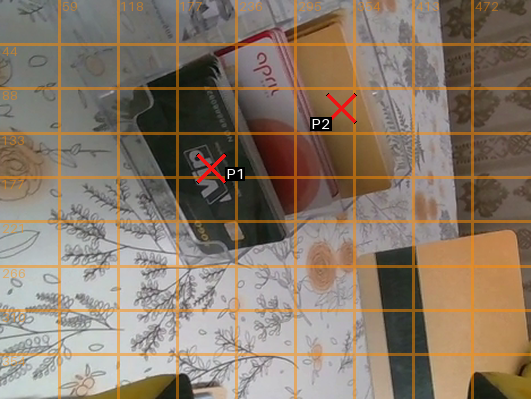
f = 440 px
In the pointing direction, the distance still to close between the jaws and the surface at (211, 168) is 14.1 centimeters.
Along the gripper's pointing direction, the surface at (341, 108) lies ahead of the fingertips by 15.7 centimeters.
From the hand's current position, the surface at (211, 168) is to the left.
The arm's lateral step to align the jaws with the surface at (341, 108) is 0.7 centimeters right.
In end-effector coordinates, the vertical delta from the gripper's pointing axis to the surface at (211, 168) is 0.5 centimeters up.
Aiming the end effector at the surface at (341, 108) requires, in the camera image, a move up.
